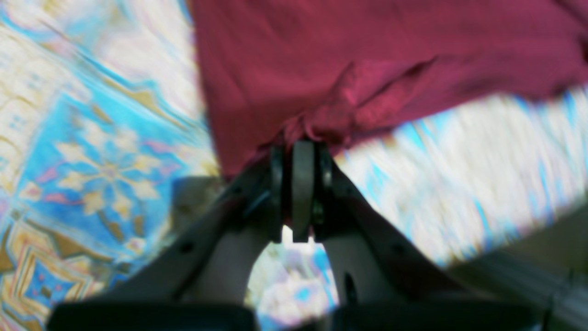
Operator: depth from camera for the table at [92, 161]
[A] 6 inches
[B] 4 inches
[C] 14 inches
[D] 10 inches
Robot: [A] 6 inches
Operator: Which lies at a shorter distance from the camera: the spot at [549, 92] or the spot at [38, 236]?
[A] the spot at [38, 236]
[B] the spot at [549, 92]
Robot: [A] the spot at [38, 236]
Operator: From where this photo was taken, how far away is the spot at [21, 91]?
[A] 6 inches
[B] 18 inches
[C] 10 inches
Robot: [A] 6 inches
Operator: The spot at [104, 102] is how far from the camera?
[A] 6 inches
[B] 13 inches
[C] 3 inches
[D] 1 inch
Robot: [A] 6 inches
